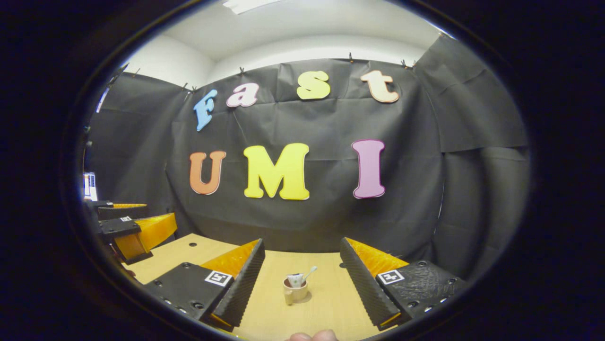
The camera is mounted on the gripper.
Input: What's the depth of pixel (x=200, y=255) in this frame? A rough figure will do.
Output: 52 centimeters
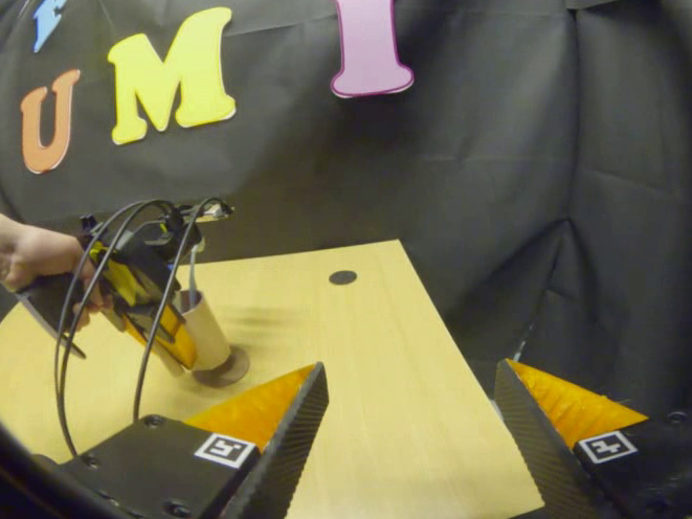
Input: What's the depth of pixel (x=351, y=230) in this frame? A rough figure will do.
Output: 75 centimeters
